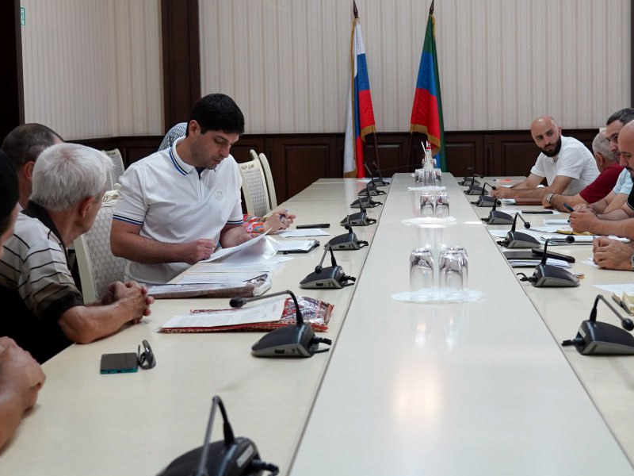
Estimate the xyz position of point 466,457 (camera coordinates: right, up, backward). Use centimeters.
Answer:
(22, -32, -138)

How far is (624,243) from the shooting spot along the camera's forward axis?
313 centimetres

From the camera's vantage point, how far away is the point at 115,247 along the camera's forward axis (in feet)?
12.0

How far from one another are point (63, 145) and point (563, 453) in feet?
4.99

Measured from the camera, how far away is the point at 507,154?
29.4 feet

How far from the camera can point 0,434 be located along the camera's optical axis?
1.47 meters

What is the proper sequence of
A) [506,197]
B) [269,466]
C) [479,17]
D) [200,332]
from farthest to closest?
[479,17] > [506,197] > [200,332] > [269,466]

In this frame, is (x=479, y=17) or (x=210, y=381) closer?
(x=210, y=381)

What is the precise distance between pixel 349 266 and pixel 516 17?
6279 mm

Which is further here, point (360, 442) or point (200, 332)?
point (200, 332)

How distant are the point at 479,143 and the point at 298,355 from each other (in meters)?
7.25

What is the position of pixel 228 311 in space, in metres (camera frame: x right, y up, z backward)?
(-0.23, -0.19, -2.46)

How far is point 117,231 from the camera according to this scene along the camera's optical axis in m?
3.67

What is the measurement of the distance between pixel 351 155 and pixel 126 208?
208 inches

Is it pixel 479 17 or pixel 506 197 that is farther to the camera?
pixel 479 17

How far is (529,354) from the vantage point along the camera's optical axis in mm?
1947

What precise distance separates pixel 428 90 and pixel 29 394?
7.37 metres

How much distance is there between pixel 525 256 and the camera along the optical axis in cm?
322

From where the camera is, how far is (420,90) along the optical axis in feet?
28.4

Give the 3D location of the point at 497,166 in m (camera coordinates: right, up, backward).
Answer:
(1.73, 0.69, -9.00)

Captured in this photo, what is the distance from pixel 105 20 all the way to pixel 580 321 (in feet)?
24.4

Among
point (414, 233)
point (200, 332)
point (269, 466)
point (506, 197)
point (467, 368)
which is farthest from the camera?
point (506, 197)

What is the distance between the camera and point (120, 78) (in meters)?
9.15
